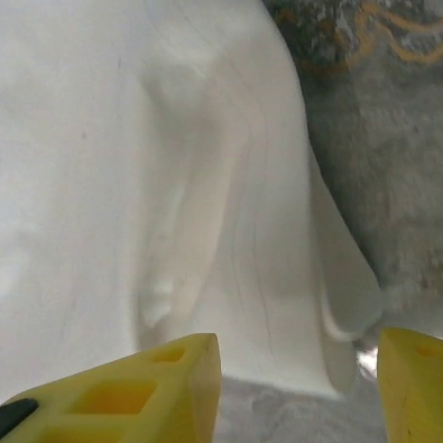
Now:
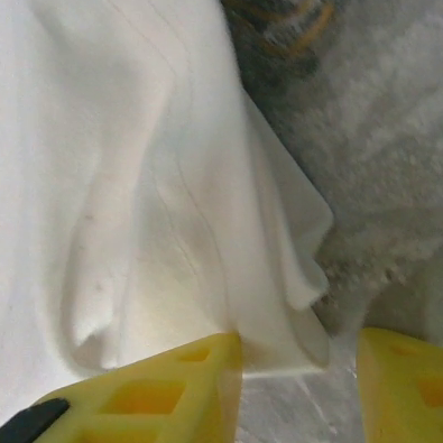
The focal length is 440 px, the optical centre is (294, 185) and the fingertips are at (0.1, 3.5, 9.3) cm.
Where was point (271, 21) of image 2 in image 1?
[411, 30]
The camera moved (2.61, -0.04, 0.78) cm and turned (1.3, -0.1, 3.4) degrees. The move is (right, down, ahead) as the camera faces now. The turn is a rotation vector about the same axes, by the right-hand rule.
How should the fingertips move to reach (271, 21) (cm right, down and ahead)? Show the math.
Match in image 1: (411, 30)
Lens distortion: small
Corrected for the turn = (411, 30) rotated by (-1.3, 0.1, -3.4) degrees = (402, 34)
Disparity in x = 402 - 271 = 131 px
Pixels from centre = 402 - 294 = 108 px
Depth = (focal length * move right - pixels from centre * move ahead) / disparity = (440 * 2.61 - 108 * 0.78) / 131 = (1148.4 - 84.24) / 131 = 1064.16 / 131 = 8.1 cm
Right of the camera = (x - centre x) * depth / focal length = (271 - 294) * 8.1 / 440 = -0.4 cm
Down from the camera = (y - centre y) * depth / focal length = (21 - 185) * 8.1 / 440 = -3.0 cm
From the fingertips = (right, down, depth) - fingertips = (-0.4, -3.0, 8.1) - (0.1, 3.5, 9.3) = (-0.5, -6.5, -1.2) cm
Is that point where the fingertips would close? no
